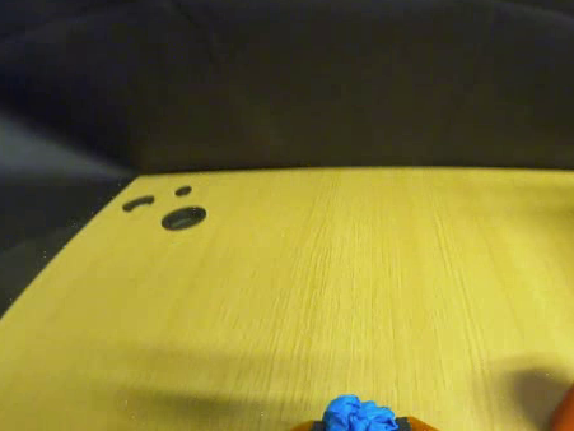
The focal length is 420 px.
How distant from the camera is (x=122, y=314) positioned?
0.31 meters

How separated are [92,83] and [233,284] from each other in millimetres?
336

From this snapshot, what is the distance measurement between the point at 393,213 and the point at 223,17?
30.0cm

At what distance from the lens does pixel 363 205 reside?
1.436 feet

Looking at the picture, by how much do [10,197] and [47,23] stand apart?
0.28m

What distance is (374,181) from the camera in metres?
0.49

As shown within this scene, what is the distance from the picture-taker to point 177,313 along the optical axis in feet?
1.02

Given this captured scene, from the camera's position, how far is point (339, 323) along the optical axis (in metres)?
0.28

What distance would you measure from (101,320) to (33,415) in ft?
0.37

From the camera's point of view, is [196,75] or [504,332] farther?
[196,75]

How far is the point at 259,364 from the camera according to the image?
0.837 ft

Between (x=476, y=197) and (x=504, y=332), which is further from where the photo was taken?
(x=476, y=197)

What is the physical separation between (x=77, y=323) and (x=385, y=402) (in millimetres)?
259

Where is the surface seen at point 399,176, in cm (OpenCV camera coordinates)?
(14.0, -5.7, 49.8)

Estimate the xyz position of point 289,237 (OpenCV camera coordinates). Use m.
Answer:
(0.002, 0.024, 0.394)

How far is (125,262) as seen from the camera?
0.39 m

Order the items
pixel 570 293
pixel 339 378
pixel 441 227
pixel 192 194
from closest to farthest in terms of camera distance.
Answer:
1. pixel 339 378
2. pixel 570 293
3. pixel 441 227
4. pixel 192 194

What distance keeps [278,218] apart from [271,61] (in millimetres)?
192

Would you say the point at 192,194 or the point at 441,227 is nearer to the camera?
the point at 441,227

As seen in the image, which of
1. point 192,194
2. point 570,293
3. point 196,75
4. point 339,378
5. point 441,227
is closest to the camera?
point 339,378

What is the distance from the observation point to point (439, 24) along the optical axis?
0.35 m

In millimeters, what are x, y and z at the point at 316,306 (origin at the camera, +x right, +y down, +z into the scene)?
(21, 78, 301)

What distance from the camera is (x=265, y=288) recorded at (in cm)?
32.8
